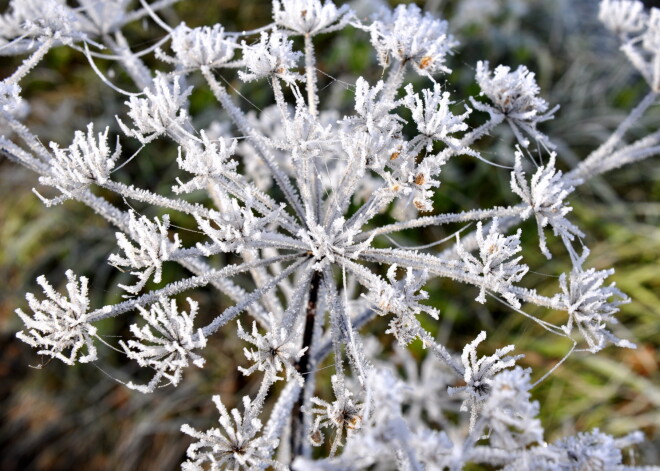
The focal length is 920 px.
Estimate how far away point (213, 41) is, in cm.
19.1
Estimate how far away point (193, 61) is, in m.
0.193
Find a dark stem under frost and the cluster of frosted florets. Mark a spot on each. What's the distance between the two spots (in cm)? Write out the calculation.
Dark stem under frost: pixel (305, 367), depth ≈ 18.3 cm
Cluster of frosted florets: pixel (61, 322), depth ≈ 16.6 cm
Difference across the image ≈ 4.5 cm
Depth difference = 18.3 − 16.6 = 1.7 cm
Total distance = √(difference across the image² + depth difference²) = √(4.5² + 1.7²) = 4.8 cm
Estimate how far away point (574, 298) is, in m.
0.171
